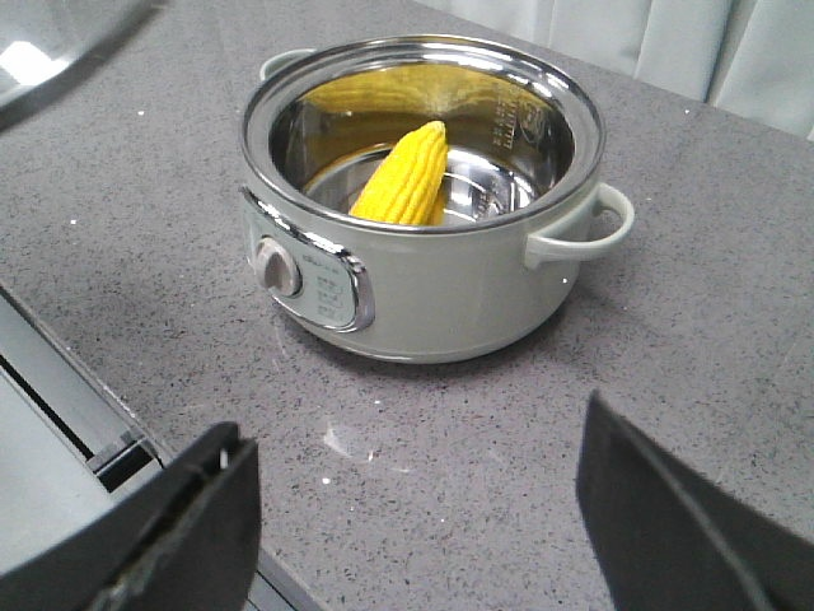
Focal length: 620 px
Which is closer, the corn @ (400, 194) or the pot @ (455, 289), to the gripper fingertips?
Of the corn @ (400, 194) and the pot, the one closer to the gripper's fingertips is the pot.
How far should the end effector advance along its axis to be level with the knob?
Depth-wise, along the approach, the knob lies in front of the fingers by 10.4 in.
Horizontally speaking, is the knob right of the tool tip?
no
